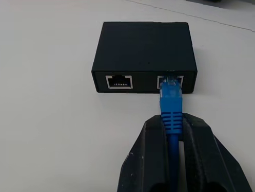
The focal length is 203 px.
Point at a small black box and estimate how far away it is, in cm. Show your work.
Pixel: (143, 51)
Edge pixels: (94, 57), (194, 57)
Size in the image = 194 - 94 = 100 px
Real size: about 5.4 cm
Distance from the camera = focal length * real size / size in the image = 203 * 5.4 / 100 = 11.0 cm
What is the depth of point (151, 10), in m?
0.186
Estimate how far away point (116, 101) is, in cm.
11.8
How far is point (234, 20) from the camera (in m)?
0.180
